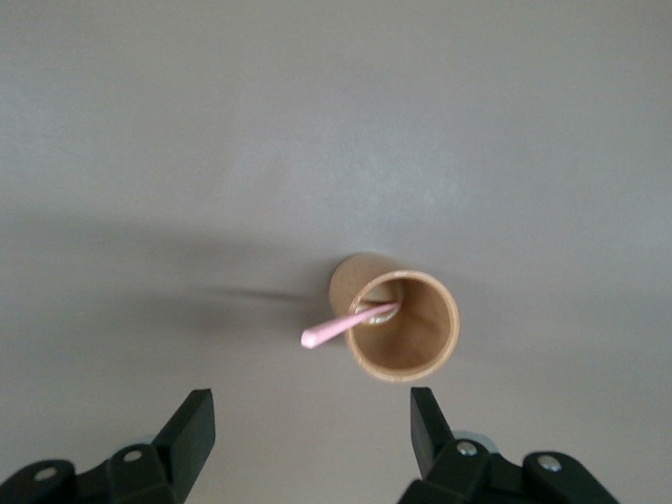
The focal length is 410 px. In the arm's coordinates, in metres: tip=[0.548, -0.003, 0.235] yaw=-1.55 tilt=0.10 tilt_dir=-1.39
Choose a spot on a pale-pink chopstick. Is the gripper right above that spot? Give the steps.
Pale-pink chopstick: pixel (313, 336)
Spot straight below the gripper: (302, 292)
Error right in the picture ≈ 0.002 m
Error up in the picture ≈ 0.012 m (measured in the arm's xy plane; from this camera angle, the point appears below the landing spot)
Picture right, in the arm's axes = (cos(yaw), sin(yaw)) = (cos(-1.55), sin(-1.55)) = (0.021, -1.000)
Picture up, in the arm's axes = (-sin(yaw), cos(yaw)) = (1.000, 0.021)
Move = error right × picture right + error up × picture up = 0.002 × (0.021, -1.000) + 0.012 × (1.000, 0.021) = (0.012, -0.002) m
Target = tip + move = (0.548, -0.003) + (0.012, -0.002) = (0.560, -0.005) m
Length of the move = √(0.012² + (-0.002)²) = 0.012 m
Lined up (within 0.02 m)? 0.012 < 0.02, so yes
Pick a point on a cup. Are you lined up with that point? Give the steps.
Cup: pixel (404, 343)
Spot straight below the gripper: (302, 292)
Error right in the picture ≈ 0.083 m
Error up in the picture ≈ -0.034 m
Picture right, in the arm's axes = (cos(yaw), sin(yaw)) = (cos(-1.55), sin(-1.55)) = (0.021, -1.000)
Picture up, in the arm's axes = (-sin(yaw), cos(yaw)) = (1.000, 0.021)
Move = error right × picture right + error up × picture up = 0.083 × (0.021, -1.000) + (-0.034) × (1.000, 0.021) = (-0.032, -0.084) m
Target = tip + move = (0.548, -0.003) + (-0.032, -0.084) = (0.516, -0.087) m
Length of the move = √((-0.032)² + (-0.084)²) = 0.090 m
Lined up (within 0.02 m)? 0.090 ≥ 0.02, so no
